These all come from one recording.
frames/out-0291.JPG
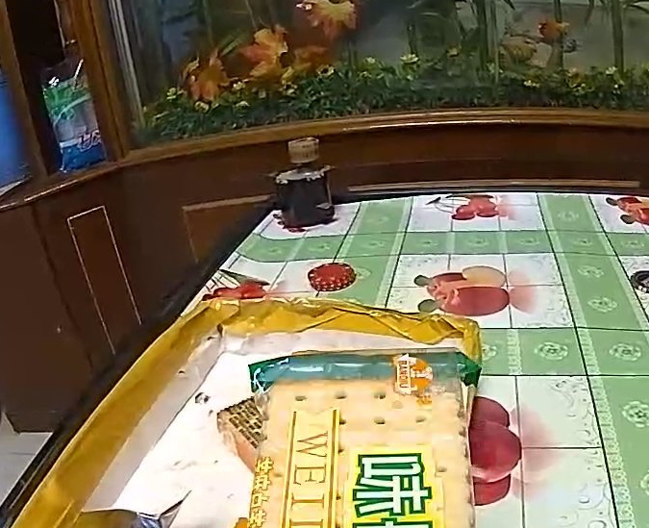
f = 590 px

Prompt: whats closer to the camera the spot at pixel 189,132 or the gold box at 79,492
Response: the gold box at 79,492

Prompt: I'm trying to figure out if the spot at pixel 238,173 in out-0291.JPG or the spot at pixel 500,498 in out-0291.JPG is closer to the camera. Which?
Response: the spot at pixel 500,498 in out-0291.JPG

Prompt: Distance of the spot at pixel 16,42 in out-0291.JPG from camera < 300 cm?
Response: yep

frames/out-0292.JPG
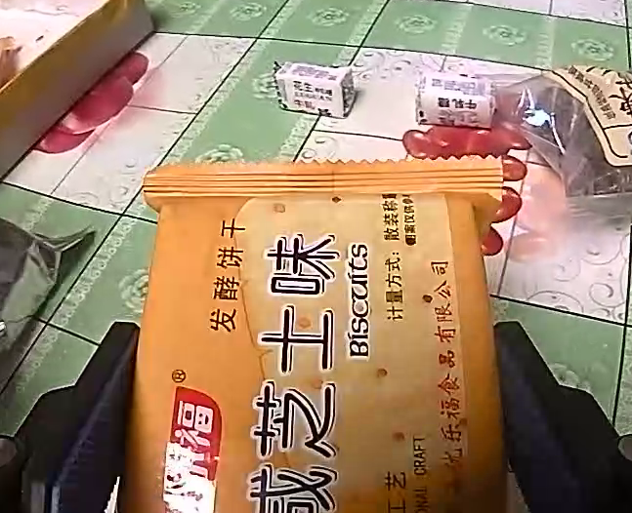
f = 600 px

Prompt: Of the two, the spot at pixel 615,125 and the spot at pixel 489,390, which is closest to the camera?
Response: the spot at pixel 489,390

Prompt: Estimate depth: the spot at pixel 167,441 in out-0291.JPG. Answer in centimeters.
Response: 33.5 cm

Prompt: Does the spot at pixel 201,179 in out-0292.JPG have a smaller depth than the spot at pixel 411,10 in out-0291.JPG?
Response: yep

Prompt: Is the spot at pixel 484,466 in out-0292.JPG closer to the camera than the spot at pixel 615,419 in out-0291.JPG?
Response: yep

